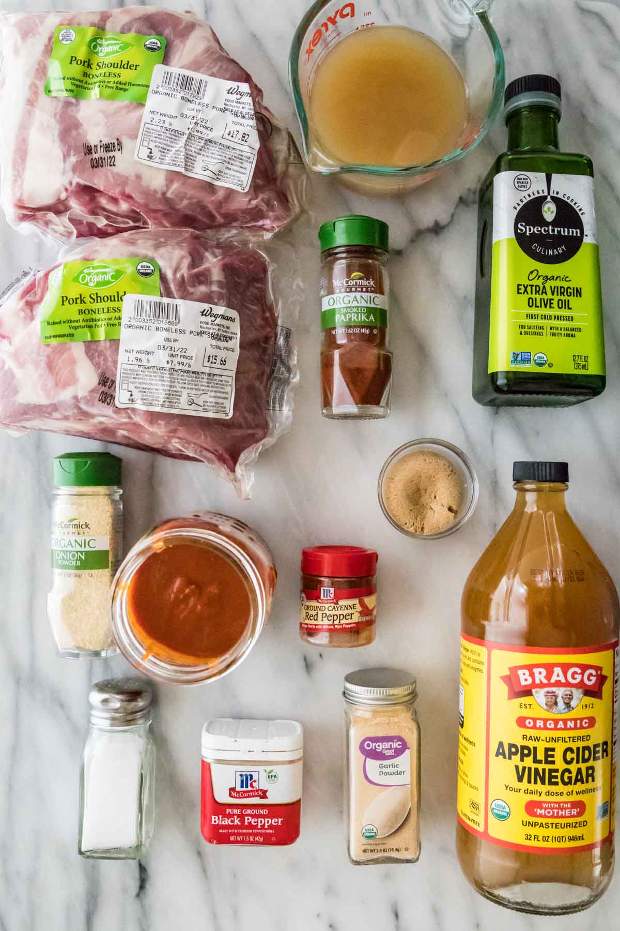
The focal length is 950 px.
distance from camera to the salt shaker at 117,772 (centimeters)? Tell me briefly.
The camera is separated from the salt shaker at 117,772 by 53.7 centimeters.
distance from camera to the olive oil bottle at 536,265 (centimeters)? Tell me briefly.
The camera is separated from the olive oil bottle at 536,265 by 51.7 centimeters.
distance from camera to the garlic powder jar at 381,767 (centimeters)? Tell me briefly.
The camera is separated from the garlic powder jar at 381,767 by 51.9 centimeters.
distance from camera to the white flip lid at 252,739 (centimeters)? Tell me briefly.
The camera is separated from the white flip lid at 252,739 by 53.2 centimeters.
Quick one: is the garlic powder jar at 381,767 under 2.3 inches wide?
Yes
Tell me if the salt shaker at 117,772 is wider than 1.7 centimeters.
Yes
